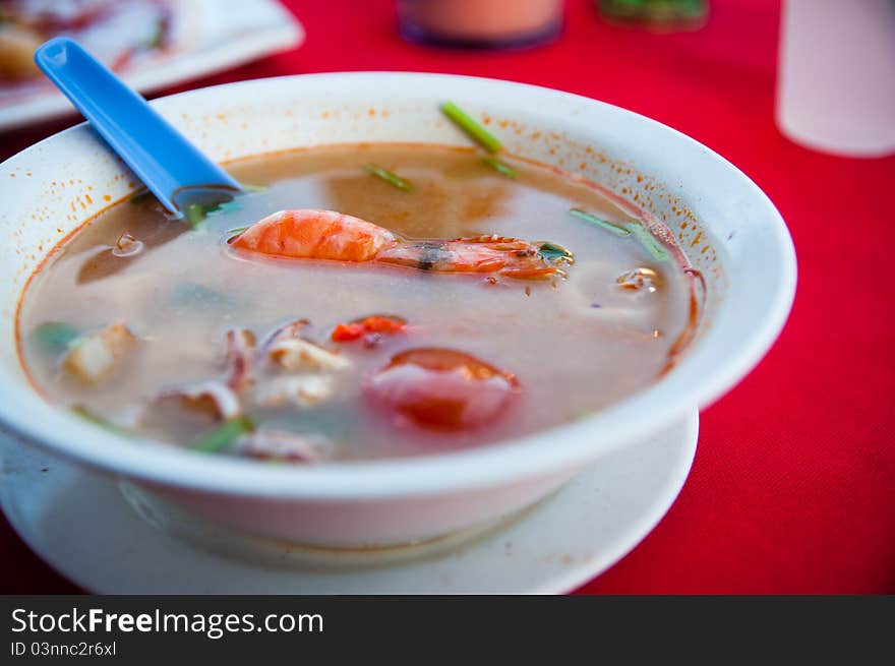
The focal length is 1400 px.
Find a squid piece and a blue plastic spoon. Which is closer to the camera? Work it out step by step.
Squid piece: at (100, 353), depth ≈ 31.5 cm
Blue plastic spoon: at (132, 126), depth ≈ 37.2 cm
Comparison: 31.5 < 37.2
Closer to the camera: squid piece
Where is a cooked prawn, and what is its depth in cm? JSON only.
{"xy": [390, 245], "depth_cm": 35.6}
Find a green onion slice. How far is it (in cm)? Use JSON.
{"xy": [600, 222], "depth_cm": 36.8}
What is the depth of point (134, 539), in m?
0.299
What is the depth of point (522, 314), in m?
0.331
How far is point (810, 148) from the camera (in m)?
0.481
